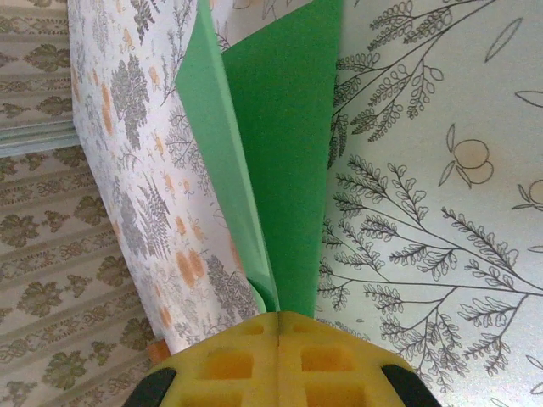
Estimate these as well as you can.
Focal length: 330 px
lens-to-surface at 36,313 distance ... 24.4 inches.
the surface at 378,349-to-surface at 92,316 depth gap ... 23.3 inches.
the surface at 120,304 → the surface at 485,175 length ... 29.1 inches.
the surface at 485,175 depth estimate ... 3.7 inches.
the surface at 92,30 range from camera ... 14.6 inches.
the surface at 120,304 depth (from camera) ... 27.1 inches.
